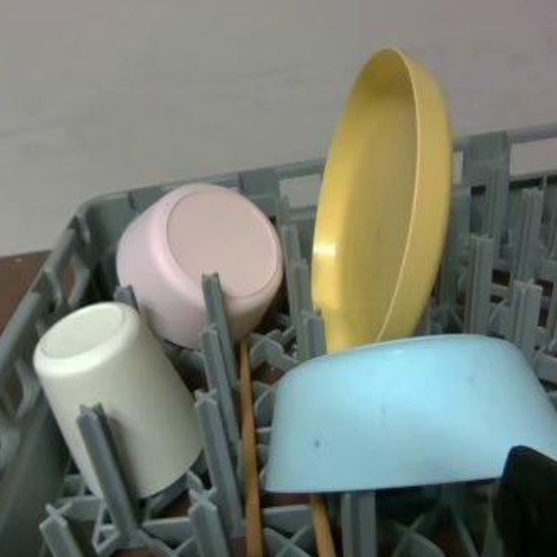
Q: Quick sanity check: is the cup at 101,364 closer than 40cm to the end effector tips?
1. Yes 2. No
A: 1
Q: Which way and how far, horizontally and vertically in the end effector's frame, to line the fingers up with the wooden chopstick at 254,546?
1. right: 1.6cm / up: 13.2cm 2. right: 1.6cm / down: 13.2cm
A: 2
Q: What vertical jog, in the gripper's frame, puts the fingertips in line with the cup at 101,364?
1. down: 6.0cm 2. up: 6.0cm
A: 1
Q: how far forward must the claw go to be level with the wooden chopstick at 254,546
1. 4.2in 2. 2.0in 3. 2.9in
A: 1
